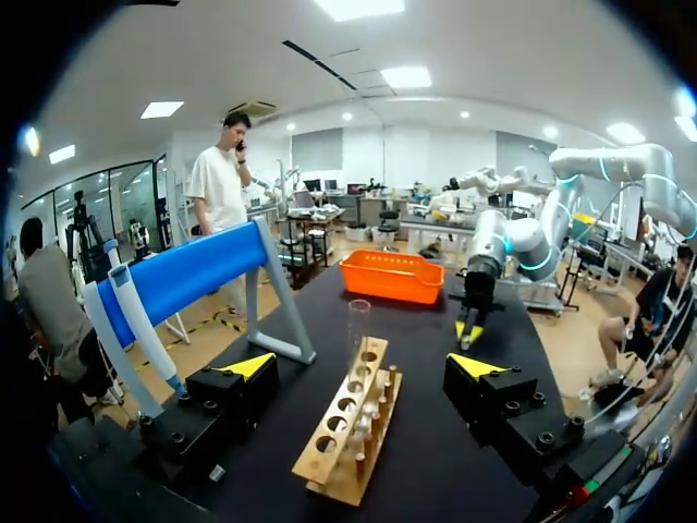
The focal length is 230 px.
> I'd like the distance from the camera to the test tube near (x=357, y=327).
Approximately 0.22m.
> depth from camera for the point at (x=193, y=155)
3.28m, roughly.
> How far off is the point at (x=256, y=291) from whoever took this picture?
Its depth is about 0.41m.
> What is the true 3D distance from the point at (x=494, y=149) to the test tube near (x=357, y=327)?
Roughly 5.67m.
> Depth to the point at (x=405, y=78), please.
2.27m.
